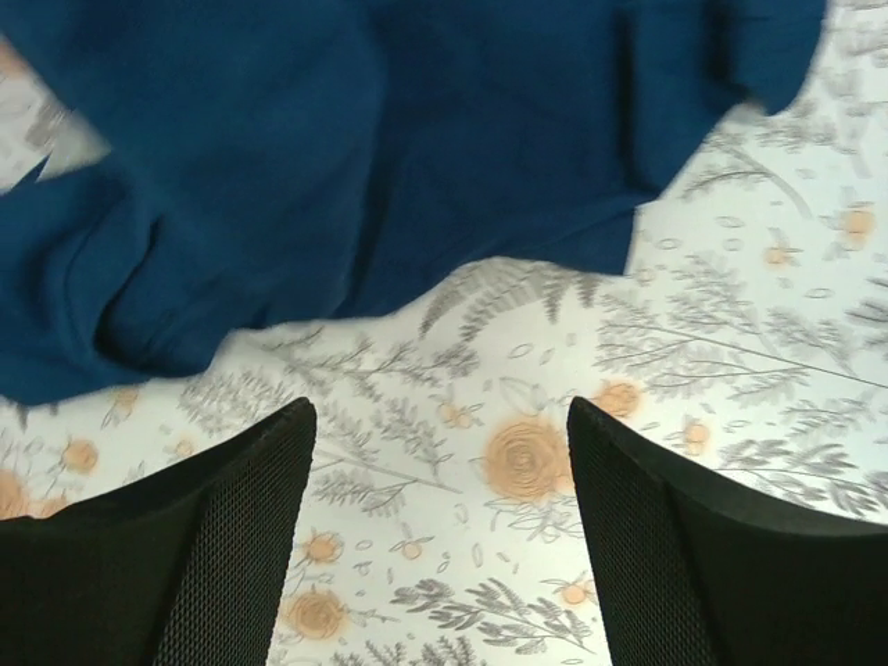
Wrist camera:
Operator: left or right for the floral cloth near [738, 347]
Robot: right
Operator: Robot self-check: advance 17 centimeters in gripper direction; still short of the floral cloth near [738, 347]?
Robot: No.
